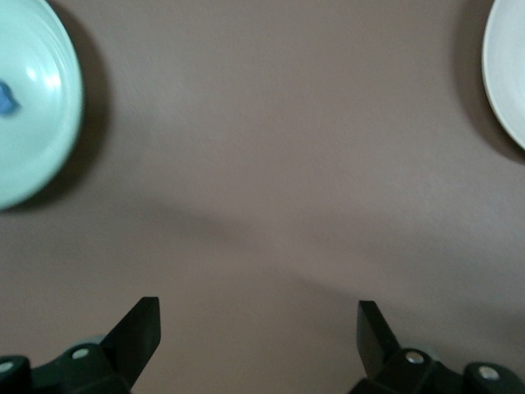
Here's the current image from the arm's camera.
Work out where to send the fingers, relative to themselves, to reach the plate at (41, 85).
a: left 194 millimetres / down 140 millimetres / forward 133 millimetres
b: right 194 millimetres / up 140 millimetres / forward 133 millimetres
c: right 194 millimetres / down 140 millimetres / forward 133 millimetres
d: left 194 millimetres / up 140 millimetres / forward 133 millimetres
d: left 194 millimetres / up 140 millimetres / forward 133 millimetres

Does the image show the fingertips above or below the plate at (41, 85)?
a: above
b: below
b: below

